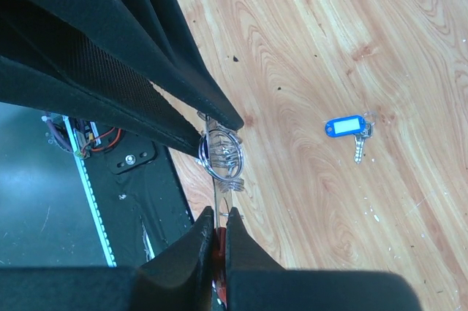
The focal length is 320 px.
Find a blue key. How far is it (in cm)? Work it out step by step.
Pixel: (348, 125)
Edge pixels: (325, 130), (366, 122)
Apparent size = sqrt((366 - 325)^2 + (130 - 122)^2) = 42 px
Real size: about 5.0 cm
Depth = focal length * real size / apparent size = 320 * 5.0 / 42 = 38.1 cm
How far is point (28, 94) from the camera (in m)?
0.093
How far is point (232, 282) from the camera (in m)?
0.034
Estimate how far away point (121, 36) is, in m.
0.090
